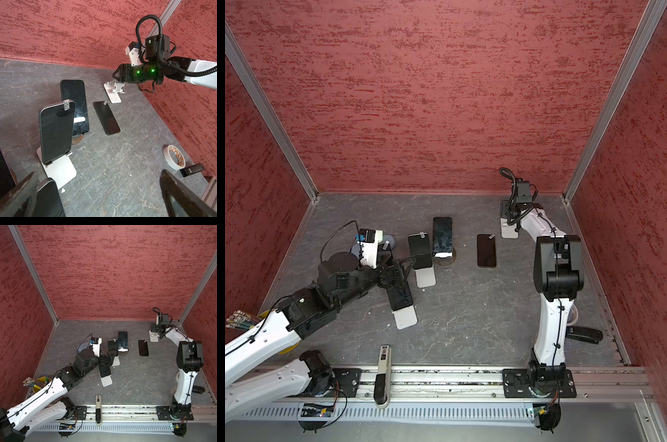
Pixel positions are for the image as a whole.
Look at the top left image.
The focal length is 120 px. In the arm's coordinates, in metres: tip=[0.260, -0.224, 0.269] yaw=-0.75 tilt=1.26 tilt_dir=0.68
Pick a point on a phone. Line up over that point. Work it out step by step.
Phone: at (48, 199)
Going straight down, the gripper lands at: (62, 204)
Offset right in the picture ≈ -0.022 m
Offset up in the picture ≈ 0.001 m
Picture right, in the arm's axes = (cos(yaw), sin(yaw)) = (cos(-0.75), sin(-0.75)) = (0.732, -0.682)
Picture up, in the arm's axes = (-sin(yaw), cos(yaw)) = (0.682, 0.732)
Move = offset right × picture right + offset up × picture up = -0.022 × (0.732, -0.682) + 0.001 × (0.682, 0.732) = (-0.015, 0.016) m
New position = tip + move = (0.260, -0.224) + (-0.015, 0.016) = (0.245, -0.208) m
Distance to move = √((-0.015)² + 0.016²) = 0.022 m
Lined up before moving (within 0.02 m)? 0.022 ≥ 0.02, so no
